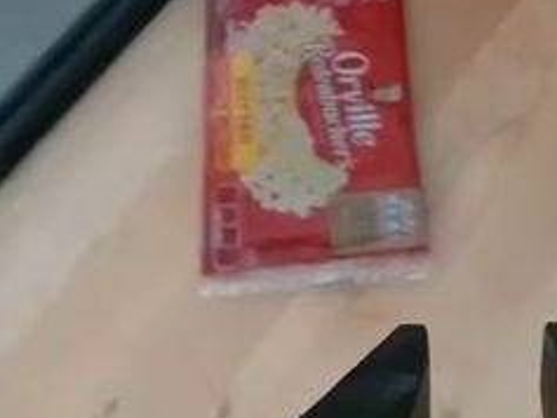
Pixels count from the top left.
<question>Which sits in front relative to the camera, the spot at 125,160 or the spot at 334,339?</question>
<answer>The spot at 334,339</answer>
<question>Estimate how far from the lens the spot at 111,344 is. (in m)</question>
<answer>~0.364m</answer>
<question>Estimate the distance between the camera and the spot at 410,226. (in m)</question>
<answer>~0.339m</answer>
